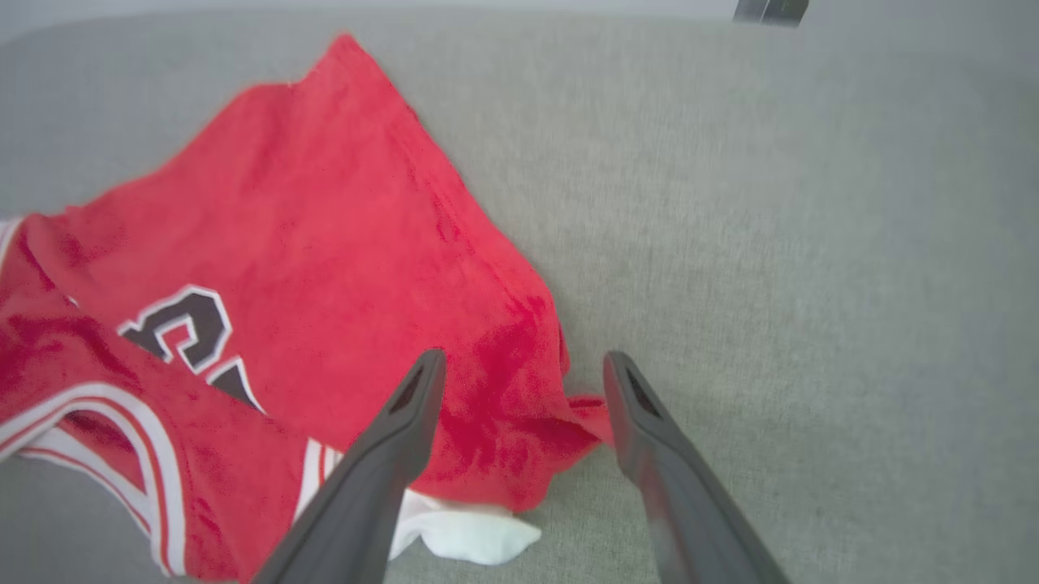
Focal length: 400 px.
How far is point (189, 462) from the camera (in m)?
0.197
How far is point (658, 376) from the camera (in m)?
0.184
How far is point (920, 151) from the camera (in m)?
0.220
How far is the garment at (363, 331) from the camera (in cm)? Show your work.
Real size ≈ 25.8 cm
Endpoints: (94, 478), (515, 249)
Apparent size = √((515 − 94)² + (478 − 249)²) = 479 px
Distance from the camera = focal length × real size / apparent size = 400 × 25.8 / 479 = 21.5 cm
